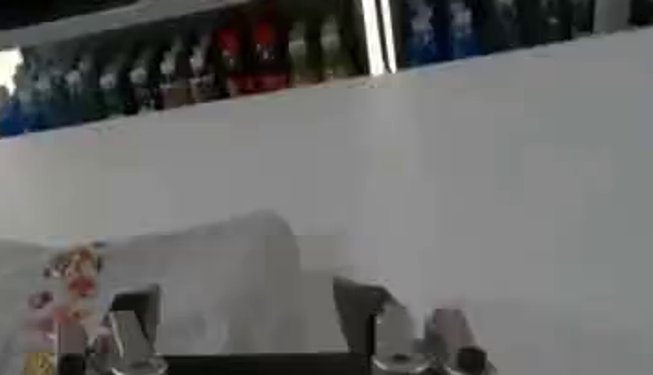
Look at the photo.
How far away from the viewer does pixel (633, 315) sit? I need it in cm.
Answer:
27.7
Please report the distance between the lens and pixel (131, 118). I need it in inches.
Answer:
21.4
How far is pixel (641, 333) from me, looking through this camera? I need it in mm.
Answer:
268
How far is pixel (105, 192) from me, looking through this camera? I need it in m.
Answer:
0.434
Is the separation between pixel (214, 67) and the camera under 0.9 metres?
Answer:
no
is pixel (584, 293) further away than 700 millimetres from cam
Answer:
no
